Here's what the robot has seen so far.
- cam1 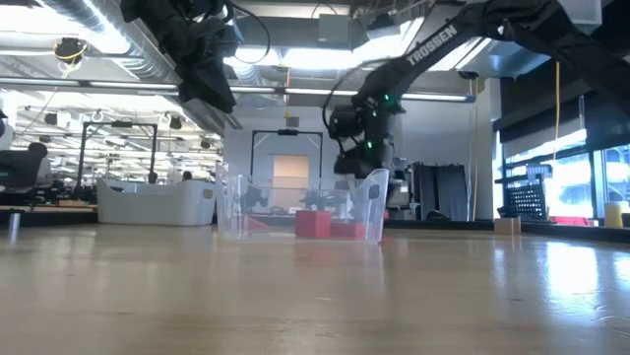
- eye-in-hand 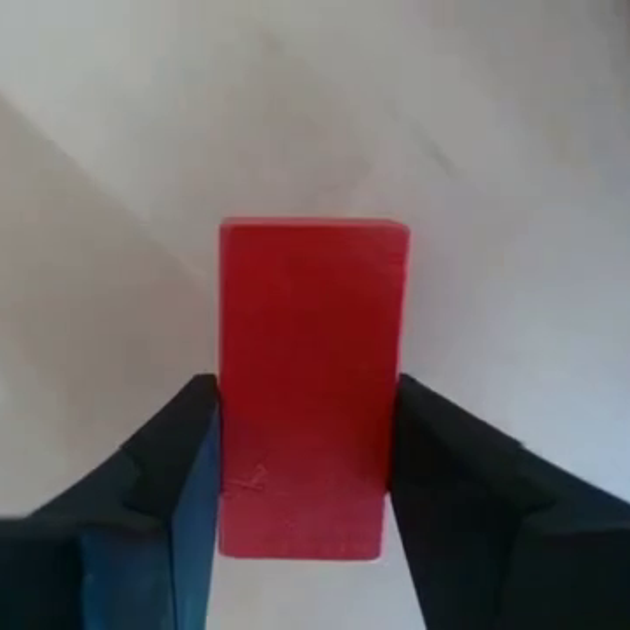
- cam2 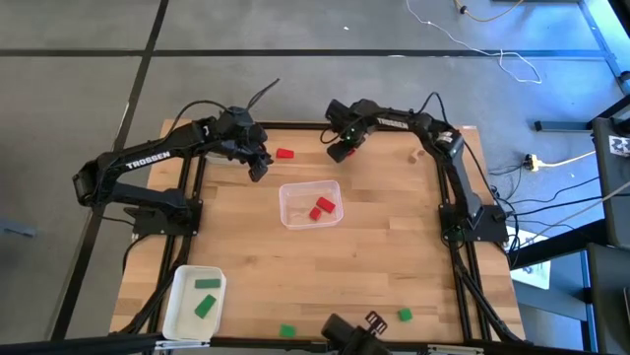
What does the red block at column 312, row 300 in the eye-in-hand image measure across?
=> 2.9 centimetres
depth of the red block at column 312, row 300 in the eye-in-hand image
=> 9.1 centimetres
